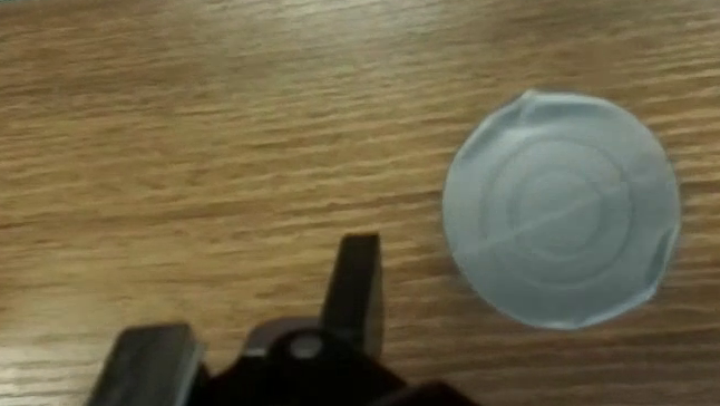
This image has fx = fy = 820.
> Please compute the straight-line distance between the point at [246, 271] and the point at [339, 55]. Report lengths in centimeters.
Around 6.4 cm.
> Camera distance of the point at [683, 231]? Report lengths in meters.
Estimated at 0.197 m.
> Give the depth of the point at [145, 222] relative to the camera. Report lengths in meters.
Somewhere near 0.233 m.
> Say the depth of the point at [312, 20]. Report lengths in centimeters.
Roughly 21.7 cm.
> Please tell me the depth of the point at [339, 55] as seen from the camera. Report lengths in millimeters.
Depth: 216 mm.
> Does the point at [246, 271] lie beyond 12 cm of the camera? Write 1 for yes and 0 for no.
1
